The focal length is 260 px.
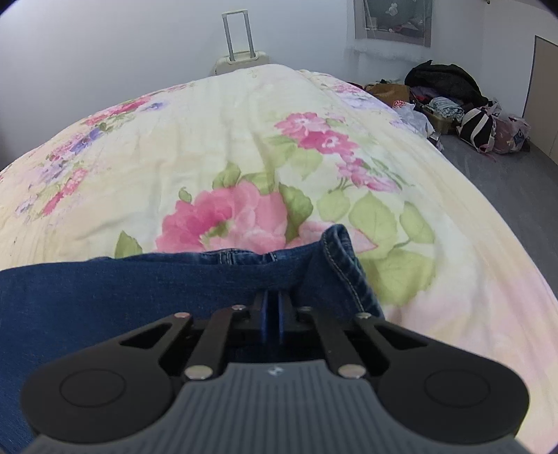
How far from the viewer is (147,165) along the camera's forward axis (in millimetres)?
335

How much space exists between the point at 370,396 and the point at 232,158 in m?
0.31

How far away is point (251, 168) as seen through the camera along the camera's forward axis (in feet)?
0.94

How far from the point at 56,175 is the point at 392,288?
638 mm

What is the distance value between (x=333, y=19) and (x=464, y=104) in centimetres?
125.4

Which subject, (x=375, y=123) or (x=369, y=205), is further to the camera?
(x=375, y=123)

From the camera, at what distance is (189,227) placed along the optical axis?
0.25 metres

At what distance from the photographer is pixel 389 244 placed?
18.0 centimetres

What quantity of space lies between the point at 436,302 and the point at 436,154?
326 mm

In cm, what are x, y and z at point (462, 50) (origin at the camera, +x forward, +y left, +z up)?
(165.1, -193.7, 190.0)

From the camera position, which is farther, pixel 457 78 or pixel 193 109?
pixel 457 78

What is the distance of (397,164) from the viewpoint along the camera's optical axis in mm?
292

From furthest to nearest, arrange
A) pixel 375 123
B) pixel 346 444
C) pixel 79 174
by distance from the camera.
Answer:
pixel 375 123, pixel 79 174, pixel 346 444

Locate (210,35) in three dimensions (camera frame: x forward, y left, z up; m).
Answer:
(1.399, 0.456, 1.391)

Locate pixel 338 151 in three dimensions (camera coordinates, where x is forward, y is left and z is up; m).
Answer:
(0.272, -0.069, 0.090)

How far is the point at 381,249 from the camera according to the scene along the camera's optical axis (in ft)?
0.58

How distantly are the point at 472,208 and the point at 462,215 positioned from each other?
0.103 ft

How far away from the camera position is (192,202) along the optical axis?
0.896ft

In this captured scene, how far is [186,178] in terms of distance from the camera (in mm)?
302

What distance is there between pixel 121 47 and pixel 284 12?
1203 mm

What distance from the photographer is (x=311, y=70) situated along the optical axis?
1.74 m

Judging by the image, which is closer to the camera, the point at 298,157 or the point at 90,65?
the point at 298,157

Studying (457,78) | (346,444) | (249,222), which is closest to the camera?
(346,444)
